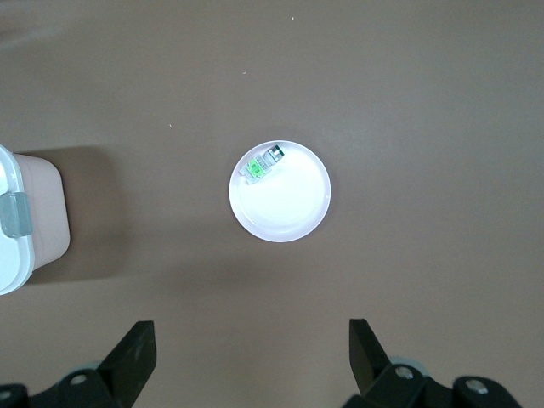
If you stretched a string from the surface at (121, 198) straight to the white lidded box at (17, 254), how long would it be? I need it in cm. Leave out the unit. 19.1
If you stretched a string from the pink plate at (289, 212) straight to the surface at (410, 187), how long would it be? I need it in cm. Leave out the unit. 22.7
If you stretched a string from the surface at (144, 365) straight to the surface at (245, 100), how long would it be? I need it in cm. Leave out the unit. 53.3
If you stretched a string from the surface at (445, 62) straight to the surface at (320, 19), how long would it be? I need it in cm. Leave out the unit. 23.7
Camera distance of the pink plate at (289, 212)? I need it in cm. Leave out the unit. 61.4
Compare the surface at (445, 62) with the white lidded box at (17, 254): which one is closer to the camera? white lidded box at (17, 254)
